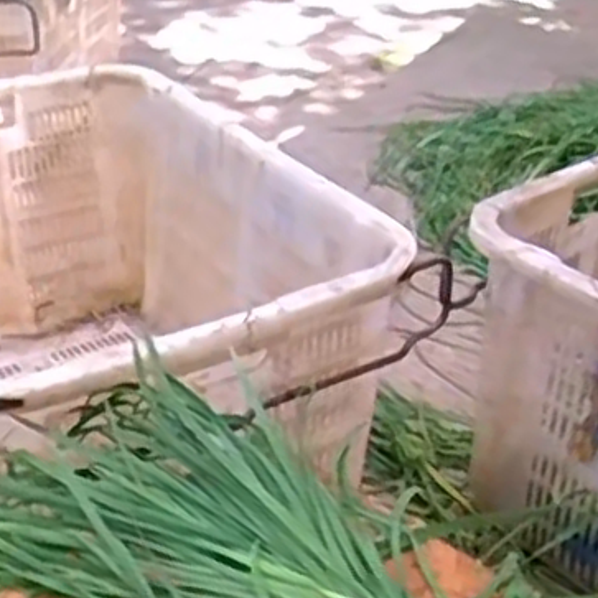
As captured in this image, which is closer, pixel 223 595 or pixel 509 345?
pixel 223 595

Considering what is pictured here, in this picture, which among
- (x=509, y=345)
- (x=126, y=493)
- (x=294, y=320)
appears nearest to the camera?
(x=126, y=493)

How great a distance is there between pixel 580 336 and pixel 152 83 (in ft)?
2.100

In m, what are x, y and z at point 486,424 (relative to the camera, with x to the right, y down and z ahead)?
(0.192, 0.128, 1.055)

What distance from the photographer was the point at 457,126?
188.6cm

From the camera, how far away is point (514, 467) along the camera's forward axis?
1032 mm

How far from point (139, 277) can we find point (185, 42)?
100.2cm

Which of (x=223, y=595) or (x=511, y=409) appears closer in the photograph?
(x=223, y=595)

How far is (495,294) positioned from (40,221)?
25.88 inches

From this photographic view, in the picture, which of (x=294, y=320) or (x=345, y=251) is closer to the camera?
(x=294, y=320)

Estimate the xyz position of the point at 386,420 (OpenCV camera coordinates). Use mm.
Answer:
(103, 145, 1220)

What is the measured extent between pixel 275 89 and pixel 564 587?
51.80 inches

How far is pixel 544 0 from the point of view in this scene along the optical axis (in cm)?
254.8

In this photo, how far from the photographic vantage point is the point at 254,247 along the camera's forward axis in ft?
3.770

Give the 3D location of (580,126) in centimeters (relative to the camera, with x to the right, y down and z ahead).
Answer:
(43.1, -26.5, 159.2)

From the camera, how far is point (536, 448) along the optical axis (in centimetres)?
99.3

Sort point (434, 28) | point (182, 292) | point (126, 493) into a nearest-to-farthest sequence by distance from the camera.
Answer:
1. point (126, 493)
2. point (182, 292)
3. point (434, 28)

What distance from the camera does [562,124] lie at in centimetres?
160.3

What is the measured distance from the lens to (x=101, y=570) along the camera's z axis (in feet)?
2.063

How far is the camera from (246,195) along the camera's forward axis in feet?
3.735

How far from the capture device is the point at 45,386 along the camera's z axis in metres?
0.749

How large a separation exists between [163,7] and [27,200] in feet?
4.142

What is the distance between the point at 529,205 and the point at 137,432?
1.528 ft
